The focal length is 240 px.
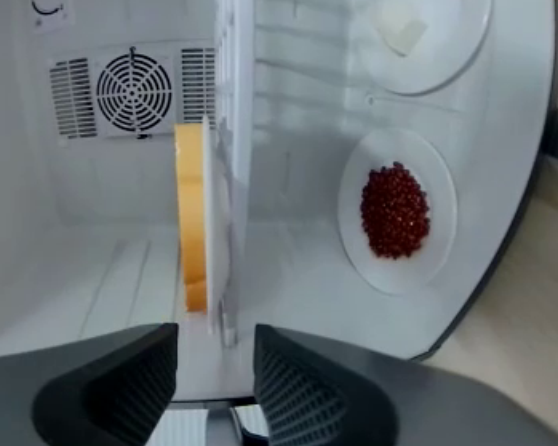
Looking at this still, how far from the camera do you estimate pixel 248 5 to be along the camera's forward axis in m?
0.074

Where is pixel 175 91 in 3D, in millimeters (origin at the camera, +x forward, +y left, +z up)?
(214, 102, 138)

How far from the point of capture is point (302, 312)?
222 mm

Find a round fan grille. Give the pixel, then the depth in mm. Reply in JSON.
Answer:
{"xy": [131, 95], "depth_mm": 197}

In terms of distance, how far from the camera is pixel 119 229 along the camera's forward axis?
0.873 feet

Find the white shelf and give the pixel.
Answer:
[227,122]

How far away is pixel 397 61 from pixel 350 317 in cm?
23.3

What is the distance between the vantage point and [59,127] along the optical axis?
188mm

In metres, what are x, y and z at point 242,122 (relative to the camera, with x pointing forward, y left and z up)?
(0.097, 0.014, 0.043)

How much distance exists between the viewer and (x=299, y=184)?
1.046ft

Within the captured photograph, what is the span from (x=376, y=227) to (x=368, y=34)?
7.78 inches

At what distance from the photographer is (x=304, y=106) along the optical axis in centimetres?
27.1

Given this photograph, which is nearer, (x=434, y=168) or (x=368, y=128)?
(x=434, y=168)

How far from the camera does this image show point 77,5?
13.4 centimetres

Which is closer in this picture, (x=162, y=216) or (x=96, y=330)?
(x=96, y=330)

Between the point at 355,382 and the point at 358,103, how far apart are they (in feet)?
0.916

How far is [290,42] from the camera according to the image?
230 mm

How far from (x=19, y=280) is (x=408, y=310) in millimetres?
382
